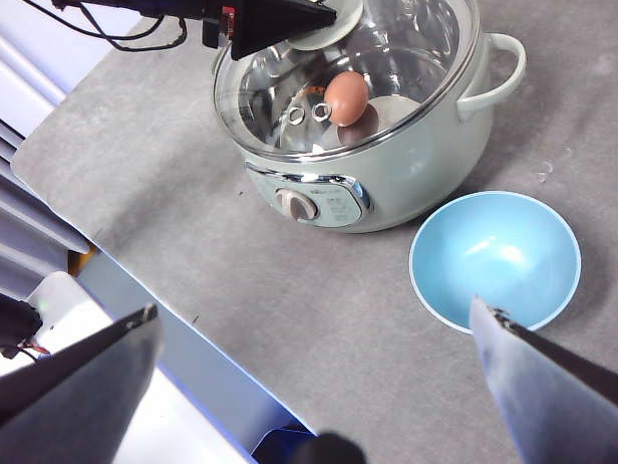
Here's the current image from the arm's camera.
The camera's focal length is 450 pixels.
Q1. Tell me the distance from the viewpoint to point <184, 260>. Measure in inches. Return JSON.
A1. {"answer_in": 20.7}

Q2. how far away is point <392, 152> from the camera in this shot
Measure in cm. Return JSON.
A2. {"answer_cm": 33.8}

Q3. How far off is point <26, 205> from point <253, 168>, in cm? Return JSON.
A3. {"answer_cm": 141.4}

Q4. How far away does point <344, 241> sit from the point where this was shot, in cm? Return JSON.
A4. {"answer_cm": 45.8}

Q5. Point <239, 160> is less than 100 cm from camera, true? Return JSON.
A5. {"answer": true}

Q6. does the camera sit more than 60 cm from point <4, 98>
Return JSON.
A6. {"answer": true}

